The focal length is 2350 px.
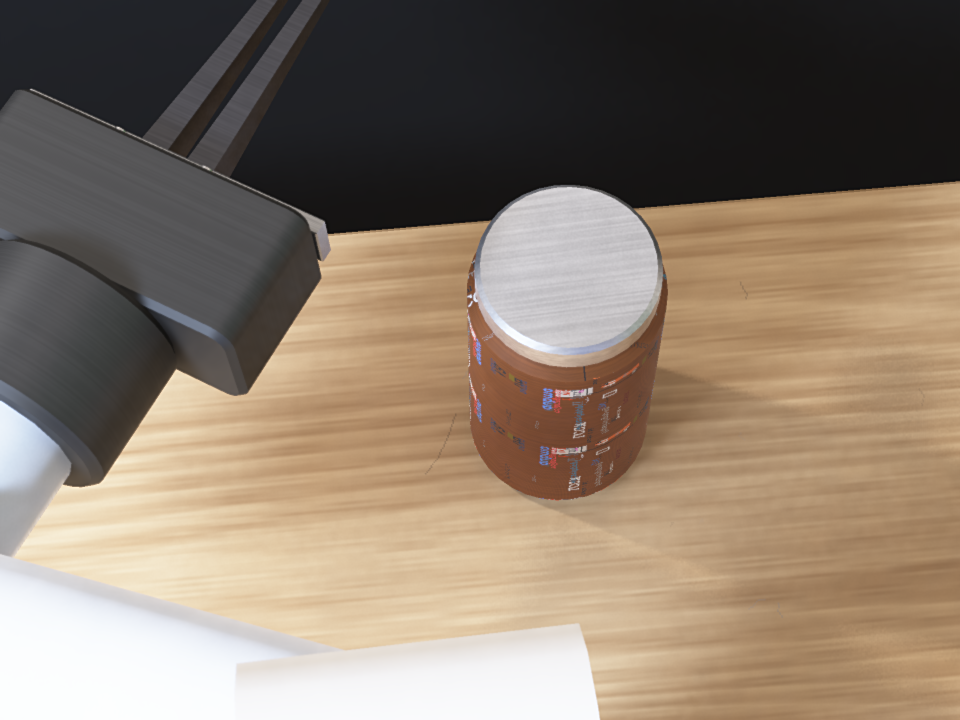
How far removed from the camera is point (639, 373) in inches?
34.65

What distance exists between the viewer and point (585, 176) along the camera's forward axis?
132.9 cm

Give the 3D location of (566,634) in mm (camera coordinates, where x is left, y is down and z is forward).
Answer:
(-18, 58, 501)

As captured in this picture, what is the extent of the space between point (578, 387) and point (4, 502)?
0.754 feet

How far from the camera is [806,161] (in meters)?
1.34

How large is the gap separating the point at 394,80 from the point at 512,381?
37.6cm

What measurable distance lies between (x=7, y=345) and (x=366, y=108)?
1.739 ft

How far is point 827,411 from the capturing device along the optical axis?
0.99 meters

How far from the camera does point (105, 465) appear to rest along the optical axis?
751 millimetres

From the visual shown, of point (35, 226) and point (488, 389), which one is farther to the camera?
point (488, 389)

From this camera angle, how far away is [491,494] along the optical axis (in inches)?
38.64

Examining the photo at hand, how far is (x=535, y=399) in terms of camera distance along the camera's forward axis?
87.8cm

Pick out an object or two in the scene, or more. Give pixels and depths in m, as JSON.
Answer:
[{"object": "jar", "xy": [563, 340], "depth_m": 0.842}]

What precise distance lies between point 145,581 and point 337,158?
0.38m

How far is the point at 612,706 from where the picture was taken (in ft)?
3.10

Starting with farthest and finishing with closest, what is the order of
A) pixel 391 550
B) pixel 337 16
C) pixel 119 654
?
1. pixel 337 16
2. pixel 391 550
3. pixel 119 654

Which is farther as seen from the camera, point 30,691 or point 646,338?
point 646,338

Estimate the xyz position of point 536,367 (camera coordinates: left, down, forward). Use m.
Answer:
(-0.021, 0.003, 0.857)
